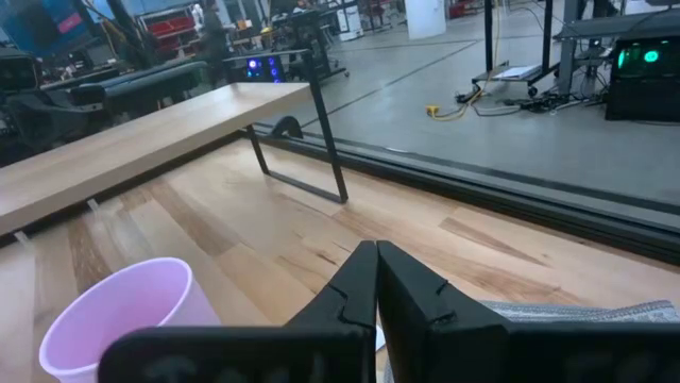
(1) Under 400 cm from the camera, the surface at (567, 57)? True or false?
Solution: True
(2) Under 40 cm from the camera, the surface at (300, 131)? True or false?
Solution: False
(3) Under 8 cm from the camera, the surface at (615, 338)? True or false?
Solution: True
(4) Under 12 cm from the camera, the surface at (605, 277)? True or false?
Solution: False
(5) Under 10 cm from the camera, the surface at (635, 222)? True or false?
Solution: False
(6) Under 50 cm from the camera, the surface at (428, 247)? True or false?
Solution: True
